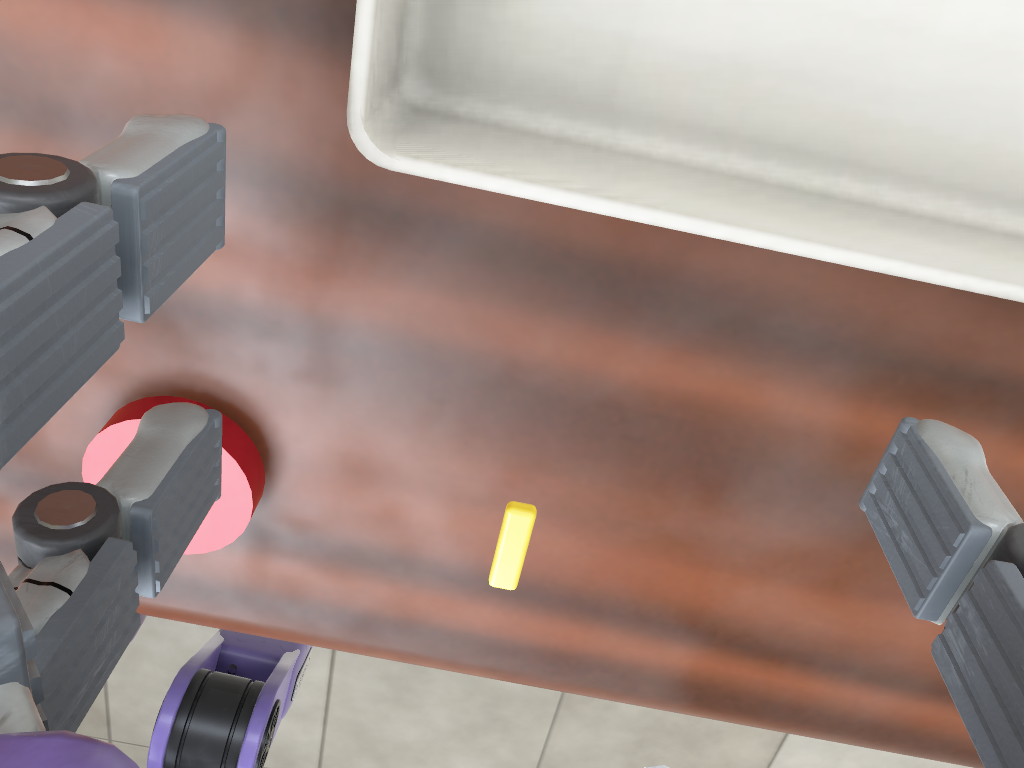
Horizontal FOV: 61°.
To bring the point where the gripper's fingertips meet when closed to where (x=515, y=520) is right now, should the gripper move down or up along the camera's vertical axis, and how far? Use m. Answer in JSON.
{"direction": "down", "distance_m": 0.018}

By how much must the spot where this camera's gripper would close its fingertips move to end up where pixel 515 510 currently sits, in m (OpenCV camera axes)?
(-0.007, 0.016, -0.012)

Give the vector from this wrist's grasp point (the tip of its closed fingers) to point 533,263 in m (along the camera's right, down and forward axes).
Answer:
(-0.003, -0.030, 0.034)

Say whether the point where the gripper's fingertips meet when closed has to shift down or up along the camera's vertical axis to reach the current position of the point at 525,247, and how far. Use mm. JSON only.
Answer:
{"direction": "up", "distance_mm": 33}

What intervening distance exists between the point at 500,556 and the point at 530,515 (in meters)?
0.010

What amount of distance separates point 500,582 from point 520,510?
0.052 feet

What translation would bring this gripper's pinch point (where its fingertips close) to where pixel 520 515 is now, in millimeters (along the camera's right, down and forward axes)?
(-6, 17, -12)

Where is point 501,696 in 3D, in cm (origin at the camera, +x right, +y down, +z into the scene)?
(-1.6, 49.0, 137.5)

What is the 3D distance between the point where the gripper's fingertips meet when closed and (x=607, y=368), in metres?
0.049

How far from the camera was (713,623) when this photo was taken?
9.47 inches

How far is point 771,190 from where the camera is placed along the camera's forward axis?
0.166m

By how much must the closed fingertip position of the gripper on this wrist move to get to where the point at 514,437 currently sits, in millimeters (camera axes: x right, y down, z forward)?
(-7, 9, 58)

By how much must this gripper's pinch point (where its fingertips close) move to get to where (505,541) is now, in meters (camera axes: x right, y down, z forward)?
(-0.009, 0.022, -0.009)

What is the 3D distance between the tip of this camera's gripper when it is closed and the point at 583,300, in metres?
0.045

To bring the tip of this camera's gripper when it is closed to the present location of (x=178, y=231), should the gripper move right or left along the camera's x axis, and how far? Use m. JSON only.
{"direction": "left", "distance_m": 0.056}

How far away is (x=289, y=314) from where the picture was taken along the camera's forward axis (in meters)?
0.199

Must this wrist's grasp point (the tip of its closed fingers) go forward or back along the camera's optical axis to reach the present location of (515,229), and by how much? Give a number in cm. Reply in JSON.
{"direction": "forward", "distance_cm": 3.1}

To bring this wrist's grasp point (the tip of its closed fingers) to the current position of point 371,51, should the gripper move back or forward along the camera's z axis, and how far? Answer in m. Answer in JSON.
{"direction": "back", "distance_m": 0.019}

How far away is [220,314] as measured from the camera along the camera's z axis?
20.0 cm
